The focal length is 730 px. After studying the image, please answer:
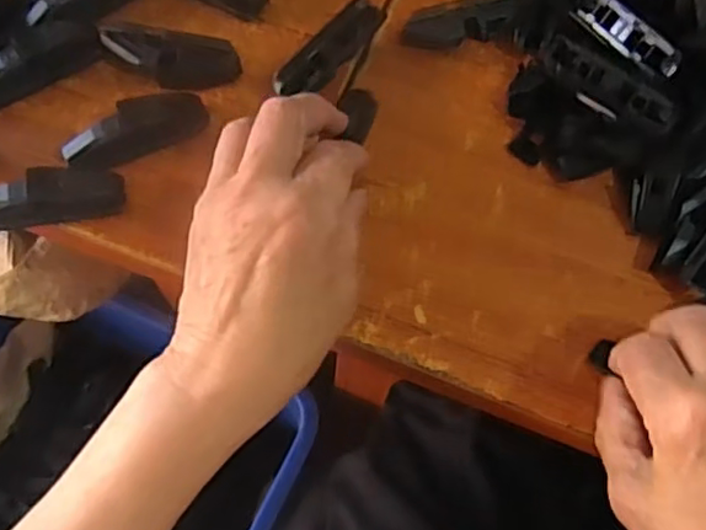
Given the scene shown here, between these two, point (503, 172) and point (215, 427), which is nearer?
point (215, 427)

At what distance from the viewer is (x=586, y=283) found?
1.214 feet

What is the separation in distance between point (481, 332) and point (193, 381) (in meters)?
0.143

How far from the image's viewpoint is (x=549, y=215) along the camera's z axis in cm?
38.5

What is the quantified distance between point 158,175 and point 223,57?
72 mm

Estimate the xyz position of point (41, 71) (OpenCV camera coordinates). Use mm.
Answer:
(-165, -102, 397)

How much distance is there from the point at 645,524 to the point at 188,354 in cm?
19.8

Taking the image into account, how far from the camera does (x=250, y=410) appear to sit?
1.010ft

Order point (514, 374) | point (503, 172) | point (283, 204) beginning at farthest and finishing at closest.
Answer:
1. point (503, 172)
2. point (514, 374)
3. point (283, 204)

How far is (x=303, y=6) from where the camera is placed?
433 millimetres

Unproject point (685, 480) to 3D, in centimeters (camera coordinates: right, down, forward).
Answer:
(12.4, 8.1, 26.7)

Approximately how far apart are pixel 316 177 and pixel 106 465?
148 mm

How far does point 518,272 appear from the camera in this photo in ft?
1.229

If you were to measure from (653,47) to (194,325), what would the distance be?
27.4cm

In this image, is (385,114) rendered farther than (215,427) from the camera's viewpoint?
Yes

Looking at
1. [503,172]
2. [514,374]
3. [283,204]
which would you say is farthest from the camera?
[503,172]

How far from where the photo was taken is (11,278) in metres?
0.549

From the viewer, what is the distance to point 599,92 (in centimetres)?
38.3

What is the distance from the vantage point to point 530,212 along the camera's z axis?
386 millimetres

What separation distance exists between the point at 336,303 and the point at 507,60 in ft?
0.620

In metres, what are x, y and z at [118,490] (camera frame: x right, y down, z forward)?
(-0.094, 0.091, 0.296)

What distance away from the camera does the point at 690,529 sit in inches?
10.59

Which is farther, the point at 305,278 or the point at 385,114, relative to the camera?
the point at 385,114
